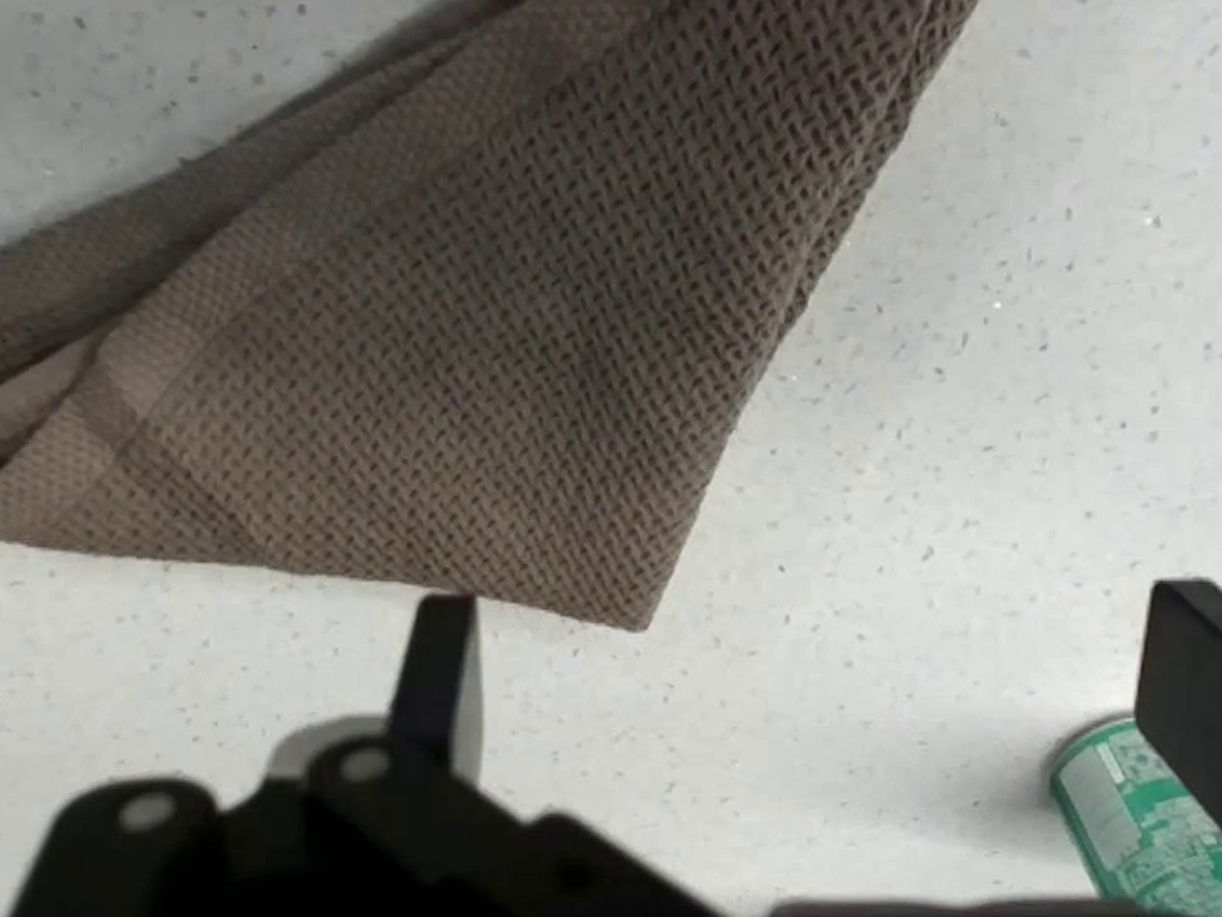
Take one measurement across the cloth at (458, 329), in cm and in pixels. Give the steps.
Physical size: about 16.4 cm
Opposite edges: (328, 78), (612, 627)
Size in the image = sqrt((612 - 328)^2 + (627 - 78)^2) = 618 px
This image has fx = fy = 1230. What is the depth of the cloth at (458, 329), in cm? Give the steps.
Distance from the camera = focal length * physical size / size in the image = 1230 * 16.4 / 618 = 32.6 cm
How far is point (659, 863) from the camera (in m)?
0.48
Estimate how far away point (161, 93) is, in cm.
27.8
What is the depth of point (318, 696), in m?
0.41
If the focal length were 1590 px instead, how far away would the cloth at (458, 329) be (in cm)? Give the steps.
Distance from the camera = focal length * physical size / size in the image = 1590 * 16.4 / 618 = 42.2 cm
